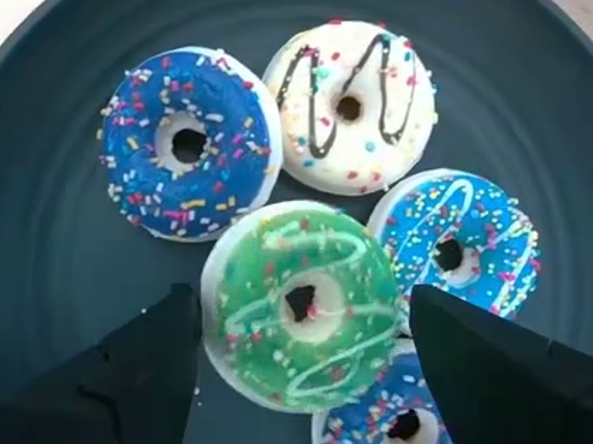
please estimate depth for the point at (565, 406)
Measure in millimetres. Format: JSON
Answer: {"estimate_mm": 62}
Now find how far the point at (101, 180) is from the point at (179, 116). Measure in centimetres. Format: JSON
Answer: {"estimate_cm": 3.4}
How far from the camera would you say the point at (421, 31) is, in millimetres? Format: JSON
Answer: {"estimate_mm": 134}
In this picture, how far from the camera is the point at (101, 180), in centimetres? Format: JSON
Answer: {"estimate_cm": 12.8}
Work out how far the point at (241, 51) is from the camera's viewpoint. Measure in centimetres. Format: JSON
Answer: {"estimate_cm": 13.3}
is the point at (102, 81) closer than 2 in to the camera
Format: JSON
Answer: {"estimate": false}
